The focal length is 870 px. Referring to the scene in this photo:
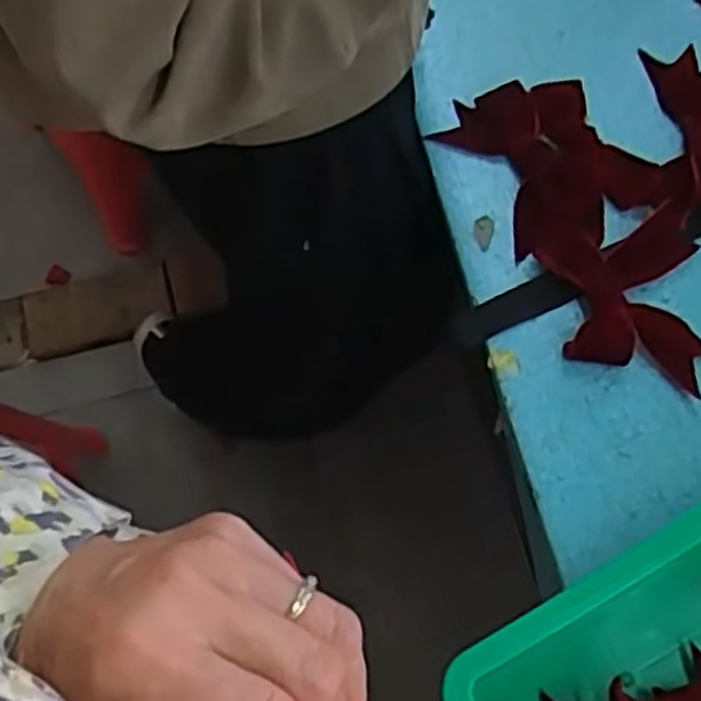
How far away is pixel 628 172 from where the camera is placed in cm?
61.9

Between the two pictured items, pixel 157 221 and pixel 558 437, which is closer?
pixel 558 437

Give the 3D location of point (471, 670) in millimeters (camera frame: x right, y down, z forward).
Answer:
(60, 157, 428)

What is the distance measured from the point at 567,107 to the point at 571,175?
0.059 meters

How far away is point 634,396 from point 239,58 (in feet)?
1.113

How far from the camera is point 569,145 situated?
62.8 centimetres

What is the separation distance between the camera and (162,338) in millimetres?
1153

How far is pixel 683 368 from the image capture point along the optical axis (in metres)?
0.566

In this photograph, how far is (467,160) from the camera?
634 mm

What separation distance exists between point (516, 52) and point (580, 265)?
0.194 metres

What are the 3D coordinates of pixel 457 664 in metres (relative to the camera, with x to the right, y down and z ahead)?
(0.053, 0.155, 0.431)

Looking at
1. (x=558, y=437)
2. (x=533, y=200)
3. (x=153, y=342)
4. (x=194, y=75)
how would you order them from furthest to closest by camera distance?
(x=153, y=342) → (x=533, y=200) → (x=558, y=437) → (x=194, y=75)

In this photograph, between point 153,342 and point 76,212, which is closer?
point 153,342

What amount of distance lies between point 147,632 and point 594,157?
50.7 cm

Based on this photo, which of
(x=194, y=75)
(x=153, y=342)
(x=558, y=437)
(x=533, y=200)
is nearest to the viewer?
(x=194, y=75)

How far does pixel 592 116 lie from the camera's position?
2.086ft

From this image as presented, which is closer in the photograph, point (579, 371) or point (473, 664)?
point (473, 664)

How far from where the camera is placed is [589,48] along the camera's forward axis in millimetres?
670

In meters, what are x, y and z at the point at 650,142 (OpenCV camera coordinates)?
(0.220, -0.153, 0.631)

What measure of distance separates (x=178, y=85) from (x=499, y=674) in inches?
14.08

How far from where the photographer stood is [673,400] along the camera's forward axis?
1.843 ft

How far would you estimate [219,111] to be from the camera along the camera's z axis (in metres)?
0.389

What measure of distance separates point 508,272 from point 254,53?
0.931 feet
